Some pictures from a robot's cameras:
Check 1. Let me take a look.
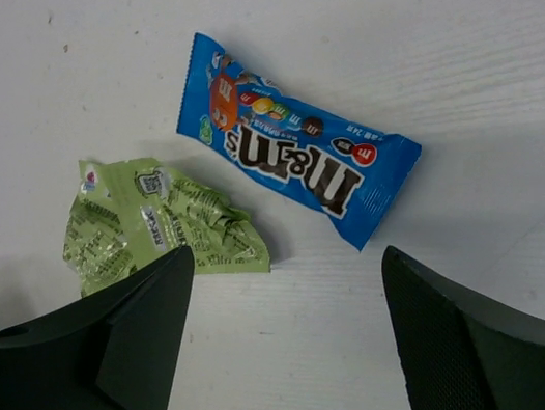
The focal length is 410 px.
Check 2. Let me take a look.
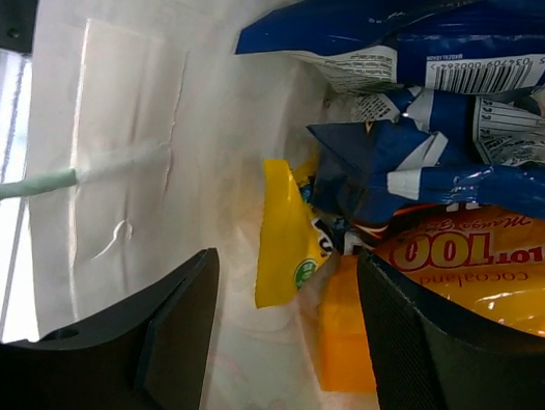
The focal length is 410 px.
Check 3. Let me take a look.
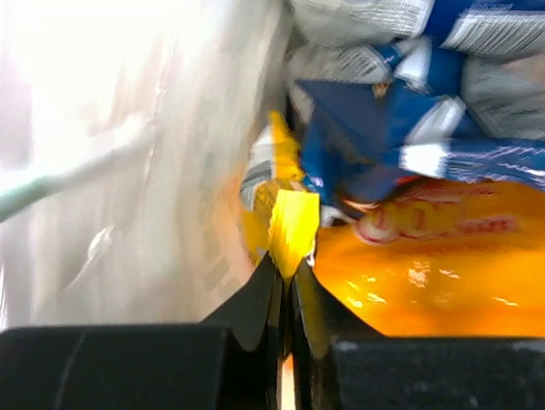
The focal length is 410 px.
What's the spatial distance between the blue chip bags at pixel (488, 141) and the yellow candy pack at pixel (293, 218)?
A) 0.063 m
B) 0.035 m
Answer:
A
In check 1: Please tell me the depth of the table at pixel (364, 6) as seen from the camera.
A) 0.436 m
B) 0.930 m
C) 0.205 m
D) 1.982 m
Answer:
C
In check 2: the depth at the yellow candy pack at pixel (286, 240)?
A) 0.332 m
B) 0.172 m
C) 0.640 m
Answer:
B
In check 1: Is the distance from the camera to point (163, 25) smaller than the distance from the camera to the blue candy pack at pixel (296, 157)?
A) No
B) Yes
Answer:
A
